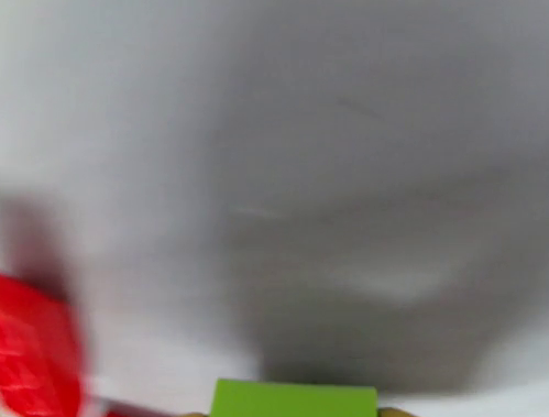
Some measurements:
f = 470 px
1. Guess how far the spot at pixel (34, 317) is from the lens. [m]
roughly 0.090 metres
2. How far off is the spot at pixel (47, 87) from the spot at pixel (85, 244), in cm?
roughly 3.7 centimetres
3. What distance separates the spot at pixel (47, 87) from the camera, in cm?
roughly 7.8 centimetres
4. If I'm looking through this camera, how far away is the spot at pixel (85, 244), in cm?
roughly 9.8 centimetres
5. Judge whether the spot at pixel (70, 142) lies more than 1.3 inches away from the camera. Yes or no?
yes
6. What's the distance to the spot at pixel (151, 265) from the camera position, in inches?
roughly 3.7 inches
